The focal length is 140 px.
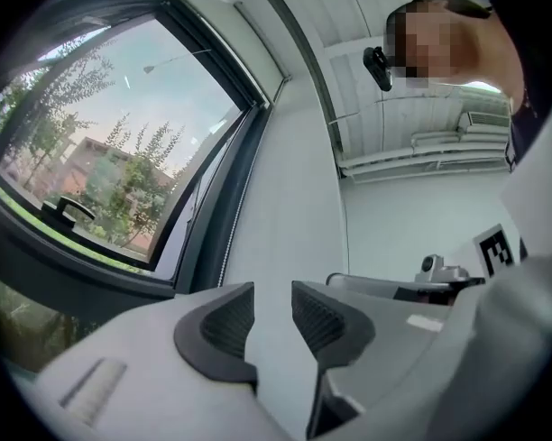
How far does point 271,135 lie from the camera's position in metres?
0.431

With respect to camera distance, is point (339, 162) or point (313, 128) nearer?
point (313, 128)

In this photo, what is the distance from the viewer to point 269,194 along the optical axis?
308mm

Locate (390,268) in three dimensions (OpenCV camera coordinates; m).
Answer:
(1.265, 0.541, 1.212)

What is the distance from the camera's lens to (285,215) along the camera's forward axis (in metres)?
0.259

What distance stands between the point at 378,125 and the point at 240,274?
2.118 m

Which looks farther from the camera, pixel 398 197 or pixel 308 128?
pixel 398 197

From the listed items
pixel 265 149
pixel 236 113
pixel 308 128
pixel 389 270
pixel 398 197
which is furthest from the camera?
pixel 398 197

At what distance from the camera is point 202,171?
0.415 meters

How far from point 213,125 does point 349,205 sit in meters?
1.823

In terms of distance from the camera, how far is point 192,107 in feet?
1.191

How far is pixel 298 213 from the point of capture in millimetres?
246

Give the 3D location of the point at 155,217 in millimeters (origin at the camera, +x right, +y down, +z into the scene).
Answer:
(-361, -6, 331)

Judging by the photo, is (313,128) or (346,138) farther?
(346,138)

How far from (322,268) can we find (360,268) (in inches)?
61.29

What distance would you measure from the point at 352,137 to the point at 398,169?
84.5cm

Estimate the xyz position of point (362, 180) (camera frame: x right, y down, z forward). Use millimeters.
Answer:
(1242, -568, 1724)

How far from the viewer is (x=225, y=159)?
342 mm

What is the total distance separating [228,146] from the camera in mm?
368

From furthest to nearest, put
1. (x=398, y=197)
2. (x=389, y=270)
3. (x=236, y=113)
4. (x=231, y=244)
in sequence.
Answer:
(x=398, y=197), (x=389, y=270), (x=236, y=113), (x=231, y=244)

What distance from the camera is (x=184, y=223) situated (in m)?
0.356

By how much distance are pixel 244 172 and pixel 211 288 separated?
11.58 inches

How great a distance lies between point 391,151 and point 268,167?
1.796 meters
